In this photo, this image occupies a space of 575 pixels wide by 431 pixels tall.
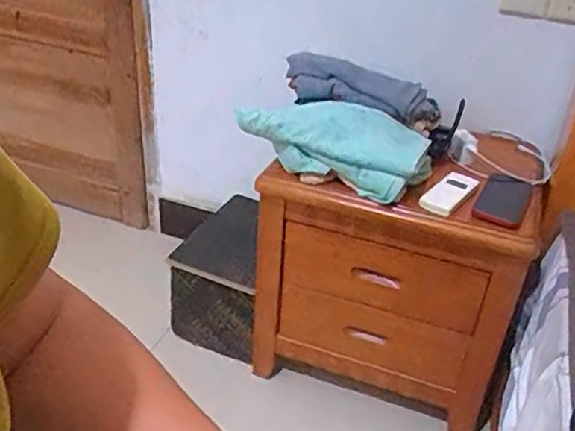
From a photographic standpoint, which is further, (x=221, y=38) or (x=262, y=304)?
(x=221, y=38)

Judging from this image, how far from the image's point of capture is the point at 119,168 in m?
1.726

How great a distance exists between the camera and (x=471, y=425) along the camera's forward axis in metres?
1.163

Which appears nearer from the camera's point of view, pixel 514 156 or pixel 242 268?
pixel 514 156

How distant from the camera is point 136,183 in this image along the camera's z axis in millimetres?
1724

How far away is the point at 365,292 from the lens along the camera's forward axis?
1.120 meters

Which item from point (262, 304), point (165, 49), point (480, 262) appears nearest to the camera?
point (480, 262)

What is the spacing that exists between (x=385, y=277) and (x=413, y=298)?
0.063m

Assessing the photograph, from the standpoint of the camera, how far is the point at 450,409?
116.0cm

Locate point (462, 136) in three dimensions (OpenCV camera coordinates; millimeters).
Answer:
(335, -152, 1127)

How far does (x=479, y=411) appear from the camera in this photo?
1132 mm

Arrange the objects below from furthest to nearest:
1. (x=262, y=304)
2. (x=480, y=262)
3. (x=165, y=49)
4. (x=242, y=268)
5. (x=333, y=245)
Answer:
(x=242, y=268)
(x=165, y=49)
(x=262, y=304)
(x=333, y=245)
(x=480, y=262)

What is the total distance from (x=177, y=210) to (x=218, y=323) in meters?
0.494

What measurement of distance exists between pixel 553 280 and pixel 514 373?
16.4 centimetres

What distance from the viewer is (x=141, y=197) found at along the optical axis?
5.731ft

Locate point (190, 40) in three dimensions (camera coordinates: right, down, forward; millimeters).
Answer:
(-241, -435, 1477)

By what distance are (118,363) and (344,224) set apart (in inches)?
28.21

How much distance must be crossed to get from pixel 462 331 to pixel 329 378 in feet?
1.080

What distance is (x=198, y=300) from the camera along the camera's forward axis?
4.321ft

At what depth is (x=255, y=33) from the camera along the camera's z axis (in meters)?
1.501

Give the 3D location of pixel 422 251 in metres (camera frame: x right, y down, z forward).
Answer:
(0.231, 0.062, 1.010)

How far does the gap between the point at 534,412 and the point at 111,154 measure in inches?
52.66
